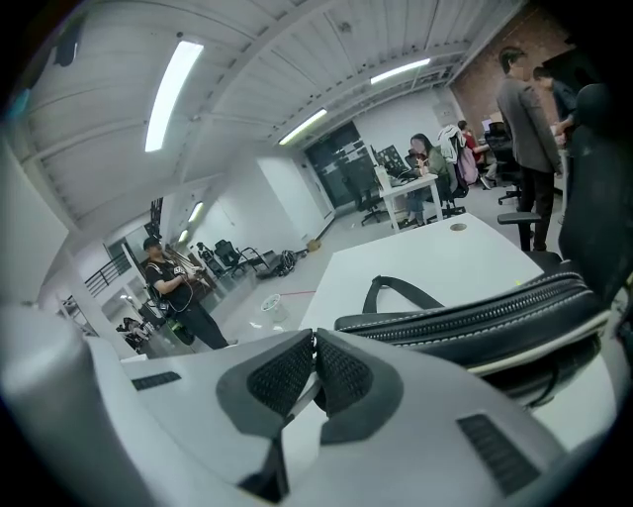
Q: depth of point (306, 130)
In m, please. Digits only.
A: 3.26
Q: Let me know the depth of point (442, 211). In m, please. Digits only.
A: 1.66
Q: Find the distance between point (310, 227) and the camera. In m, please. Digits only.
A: 3.69
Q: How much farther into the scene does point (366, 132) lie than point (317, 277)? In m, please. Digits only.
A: 0.97
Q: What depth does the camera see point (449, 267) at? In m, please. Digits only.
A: 0.30
